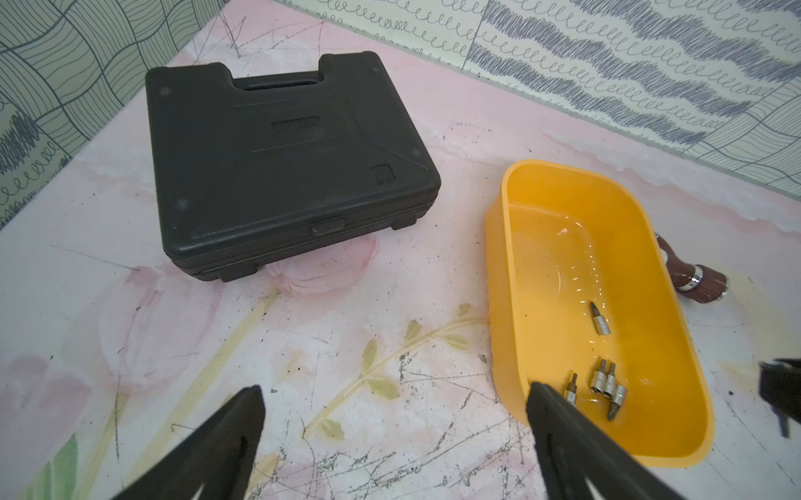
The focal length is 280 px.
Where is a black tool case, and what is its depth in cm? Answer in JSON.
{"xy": [293, 163], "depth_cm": 23.8}
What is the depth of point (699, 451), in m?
0.201
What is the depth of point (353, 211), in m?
0.237
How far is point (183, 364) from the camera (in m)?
0.220
